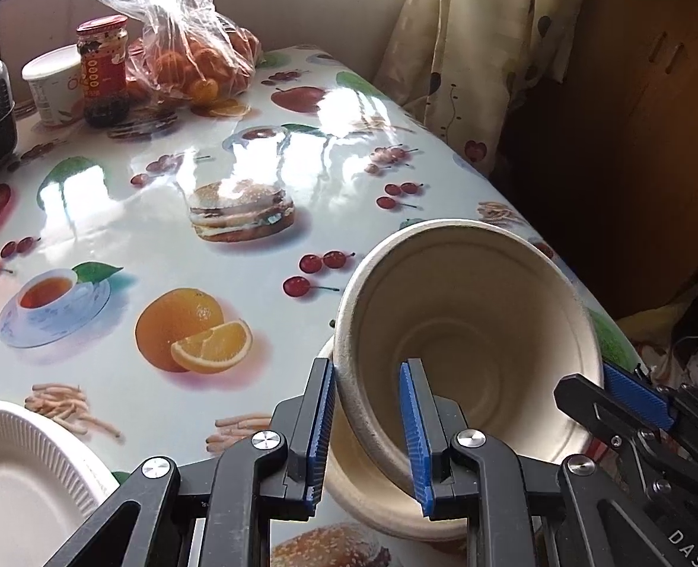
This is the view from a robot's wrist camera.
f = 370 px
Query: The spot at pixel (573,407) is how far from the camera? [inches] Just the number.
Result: 5
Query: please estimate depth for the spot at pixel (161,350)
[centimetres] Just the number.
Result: 21
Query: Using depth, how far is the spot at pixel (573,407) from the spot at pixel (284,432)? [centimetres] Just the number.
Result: 12
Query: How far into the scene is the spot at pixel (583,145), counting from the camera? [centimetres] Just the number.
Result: 79
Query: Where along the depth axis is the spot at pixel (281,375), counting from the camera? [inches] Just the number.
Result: 9
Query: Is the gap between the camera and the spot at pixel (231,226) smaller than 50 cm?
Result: Yep.
